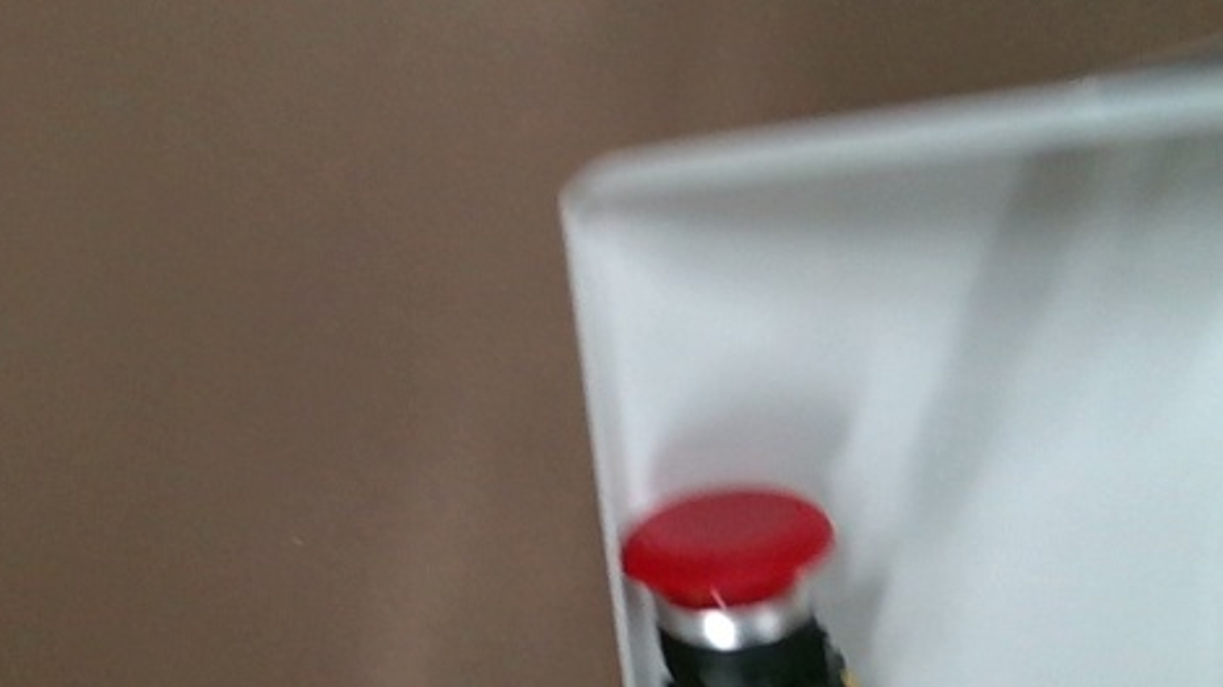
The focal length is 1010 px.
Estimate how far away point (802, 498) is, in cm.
19.7
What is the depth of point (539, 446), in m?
0.347
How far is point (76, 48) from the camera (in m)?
0.309
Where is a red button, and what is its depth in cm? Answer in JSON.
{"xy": [735, 545], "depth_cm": 17.9}
